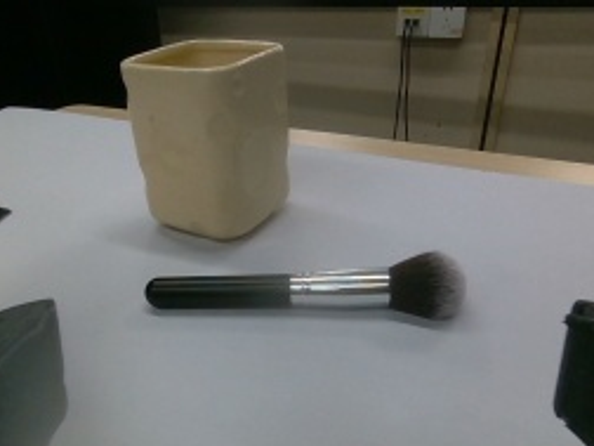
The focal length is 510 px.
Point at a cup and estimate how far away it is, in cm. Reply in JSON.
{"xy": [206, 88], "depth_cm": 27.2}
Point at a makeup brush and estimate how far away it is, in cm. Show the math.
Location: (420, 284)
Edge pixels: (149, 285), (463, 285)
Size in the image = 463 - 149 = 314 px
Real size ≈ 16.0 cm
Depth = focal length * real size / size in the image = 510 * 16.0 / 314 = 26.0 cm
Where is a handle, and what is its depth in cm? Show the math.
Location: (232, 291)
Edge pixels: (147, 292), (288, 292)
Size in the image = 288 - 147 = 141 px
Real size ≈ 7.6 cm
Depth = focal length * real size / size in the image = 510 * 7.6 / 141 = 27.5 cm
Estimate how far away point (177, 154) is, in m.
0.30
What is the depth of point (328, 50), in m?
1.49
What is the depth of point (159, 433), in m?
0.21
